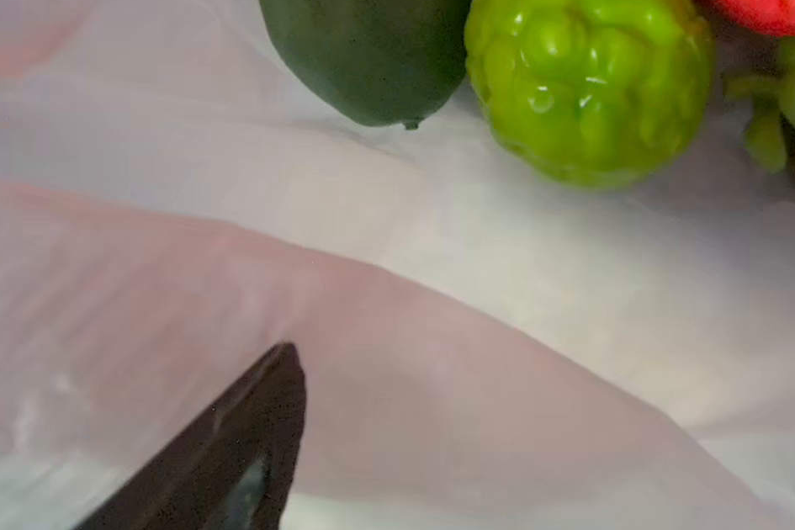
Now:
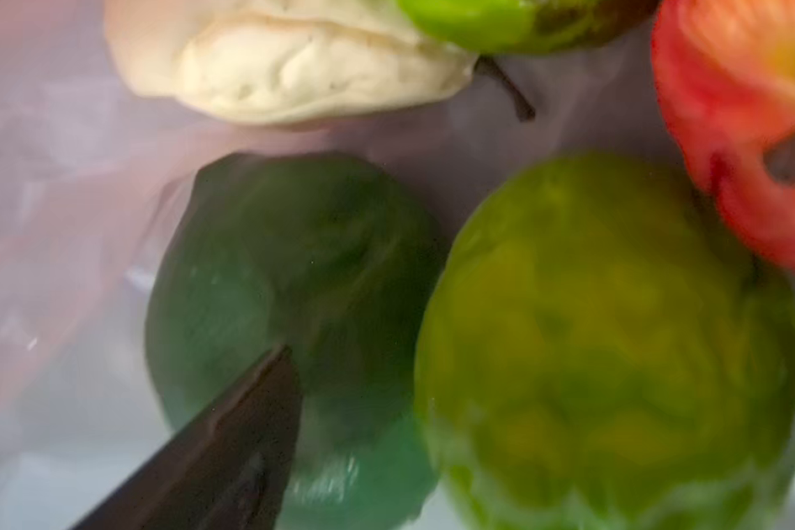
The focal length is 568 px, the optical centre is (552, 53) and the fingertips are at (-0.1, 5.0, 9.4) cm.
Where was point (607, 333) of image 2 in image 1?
out of view
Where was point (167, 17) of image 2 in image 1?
out of view
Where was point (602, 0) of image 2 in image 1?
out of view
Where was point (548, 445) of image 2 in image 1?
[568, 37]
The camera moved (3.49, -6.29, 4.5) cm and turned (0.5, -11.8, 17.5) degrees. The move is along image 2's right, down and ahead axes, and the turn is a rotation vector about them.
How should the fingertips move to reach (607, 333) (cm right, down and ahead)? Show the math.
Same point in image 1: out of view, so can't triangulate
Depth by eye ≈ 8.6 cm
Right of the camera ≈ 0.8 cm
Down from the camera ≈ 4.0 cm
From the fingertips = (right, down, depth) − fingertips = (0.8, 4.0, 8.6) − (-0.1, 5.0, 9.4) = (0.9, -1.0, -0.8) cm
Between the fingers? maybe
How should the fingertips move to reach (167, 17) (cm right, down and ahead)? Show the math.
Same point in image 1: out of view, so can't triangulate
Depth by eye ≈ 11.2 cm
Right of the camera = (x − centre x) × depth / focal length = (167 − 552) × 11.2 / 568 = -7.6 cm
Down from the camera = (y − centre y) × depth / focal length = (17 − 53) × 11.2 / 568 = -0.7 cm
From the fingertips = (right, down, depth) − fingertips = (-7.6, -0.7, 11.2) − (-0.1, 5.0, 9.4) = (-7.5, -5.7, 1.8) cm
Between the fingers? no
